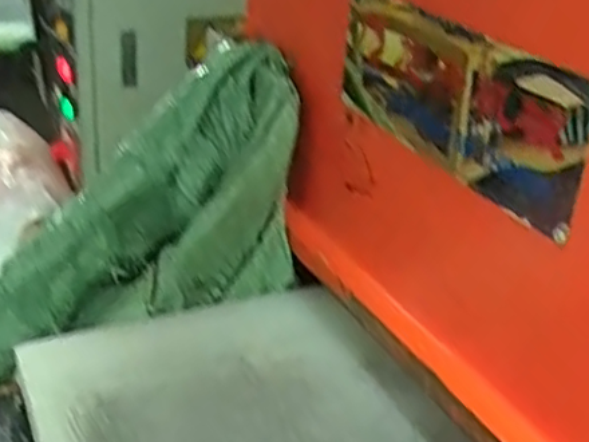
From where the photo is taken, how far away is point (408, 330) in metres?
0.629

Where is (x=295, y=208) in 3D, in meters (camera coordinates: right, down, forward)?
(0.001, -0.012, 0.782)

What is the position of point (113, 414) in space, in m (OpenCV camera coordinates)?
(-0.137, 0.146, 0.611)

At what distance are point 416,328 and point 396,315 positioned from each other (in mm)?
27

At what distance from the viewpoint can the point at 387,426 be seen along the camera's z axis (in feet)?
2.056

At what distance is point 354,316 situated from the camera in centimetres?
69.5

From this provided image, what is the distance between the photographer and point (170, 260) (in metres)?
0.726

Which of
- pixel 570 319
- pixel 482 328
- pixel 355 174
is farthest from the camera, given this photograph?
pixel 355 174

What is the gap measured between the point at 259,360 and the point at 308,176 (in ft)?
0.637

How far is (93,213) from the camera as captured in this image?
0.795 metres

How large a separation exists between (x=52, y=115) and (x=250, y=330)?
1217mm

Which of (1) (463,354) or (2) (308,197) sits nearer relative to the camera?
(1) (463,354)

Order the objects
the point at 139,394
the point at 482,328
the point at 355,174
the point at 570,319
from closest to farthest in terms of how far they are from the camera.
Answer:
the point at 570,319
the point at 482,328
the point at 139,394
the point at 355,174

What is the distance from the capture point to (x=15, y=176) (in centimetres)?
115.1

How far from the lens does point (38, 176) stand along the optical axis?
1.136 m

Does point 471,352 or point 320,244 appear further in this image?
point 320,244

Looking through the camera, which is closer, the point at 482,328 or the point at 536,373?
the point at 536,373

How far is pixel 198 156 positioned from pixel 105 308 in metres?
0.181

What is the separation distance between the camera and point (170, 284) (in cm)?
73.8

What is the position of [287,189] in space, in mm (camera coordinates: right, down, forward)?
(-7, -30, 775)

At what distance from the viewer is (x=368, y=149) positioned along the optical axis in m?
0.697

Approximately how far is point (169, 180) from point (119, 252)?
0.319ft

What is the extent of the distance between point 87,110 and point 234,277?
0.853m
